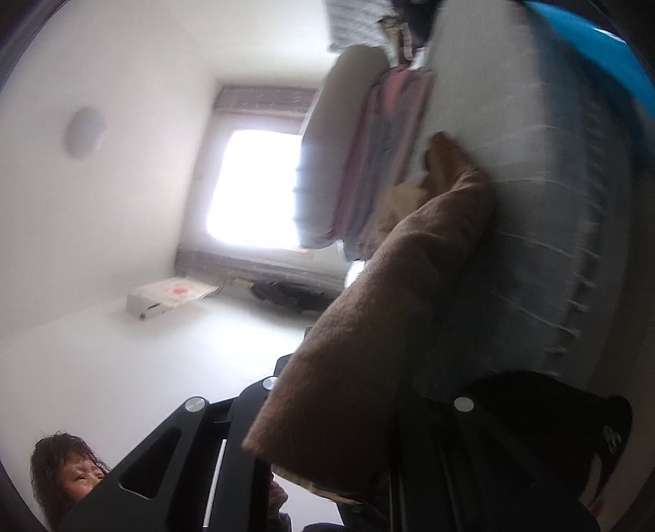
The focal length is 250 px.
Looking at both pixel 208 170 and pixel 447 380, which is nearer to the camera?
pixel 447 380

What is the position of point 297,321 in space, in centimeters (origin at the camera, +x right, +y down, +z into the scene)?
(-35.1, 51.5, 271.0)

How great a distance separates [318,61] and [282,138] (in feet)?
3.500

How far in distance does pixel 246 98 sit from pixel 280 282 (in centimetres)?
246.4

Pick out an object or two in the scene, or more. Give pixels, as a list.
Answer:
- bright window (254, 184)

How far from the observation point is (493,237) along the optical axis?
273 millimetres

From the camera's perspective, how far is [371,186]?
102.6cm

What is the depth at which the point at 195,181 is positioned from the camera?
2.762 meters

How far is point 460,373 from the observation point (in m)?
0.273

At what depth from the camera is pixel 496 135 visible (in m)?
0.279

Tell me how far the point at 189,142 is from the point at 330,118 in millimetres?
2512

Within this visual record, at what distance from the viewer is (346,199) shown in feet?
3.456

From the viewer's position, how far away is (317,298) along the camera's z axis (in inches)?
107.02

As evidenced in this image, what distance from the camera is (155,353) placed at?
1.321m

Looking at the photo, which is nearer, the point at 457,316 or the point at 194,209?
the point at 457,316

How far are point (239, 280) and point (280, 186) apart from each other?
116.1cm

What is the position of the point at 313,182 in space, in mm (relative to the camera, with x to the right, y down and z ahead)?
(-66, -378, 988)

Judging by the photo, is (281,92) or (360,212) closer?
(360,212)
